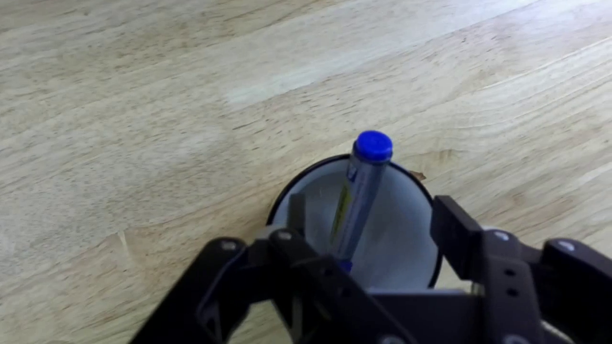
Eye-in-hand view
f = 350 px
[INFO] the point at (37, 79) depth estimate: 23.8cm
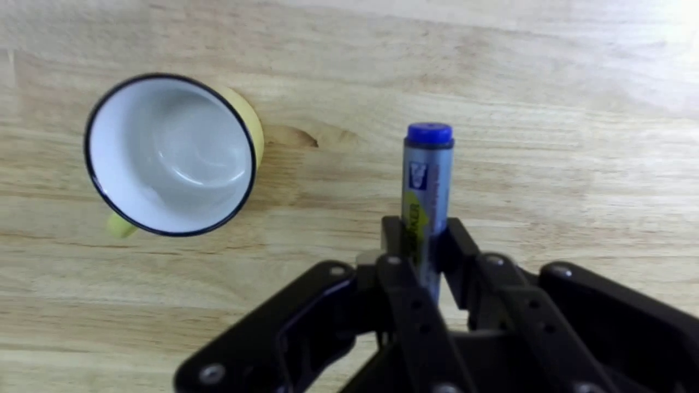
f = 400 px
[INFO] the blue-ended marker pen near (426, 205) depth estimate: 15.4cm
